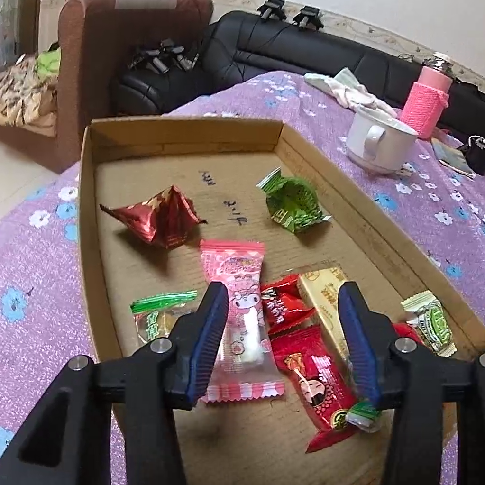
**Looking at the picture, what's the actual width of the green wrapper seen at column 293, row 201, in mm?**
roughly 40 mm

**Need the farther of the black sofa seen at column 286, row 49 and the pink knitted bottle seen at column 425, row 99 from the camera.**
The black sofa is the farther one.

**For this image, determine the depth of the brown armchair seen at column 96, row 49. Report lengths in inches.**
Roughly 34.0 in.

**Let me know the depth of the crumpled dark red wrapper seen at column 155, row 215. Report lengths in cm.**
Estimated at 15.9 cm.

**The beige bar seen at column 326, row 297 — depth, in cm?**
17.3 cm.

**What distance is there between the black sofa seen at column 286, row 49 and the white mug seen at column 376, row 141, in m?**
I get 1.290 m.

